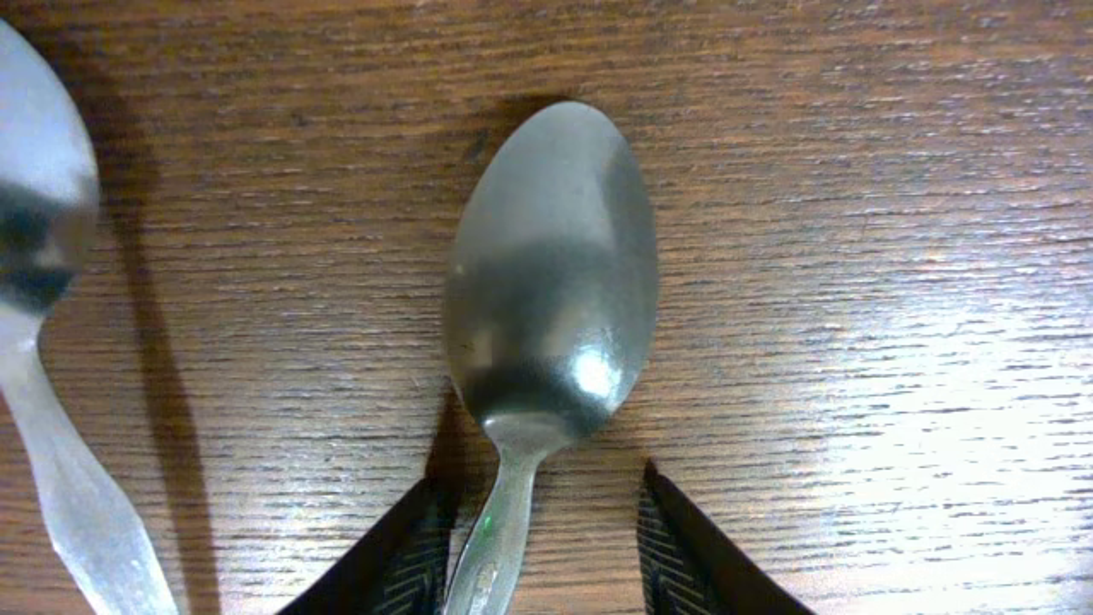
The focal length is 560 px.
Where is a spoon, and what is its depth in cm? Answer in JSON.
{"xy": [552, 274], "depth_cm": 7.2}
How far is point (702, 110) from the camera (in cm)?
7.3
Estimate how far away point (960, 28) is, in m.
0.069
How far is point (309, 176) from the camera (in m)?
0.076
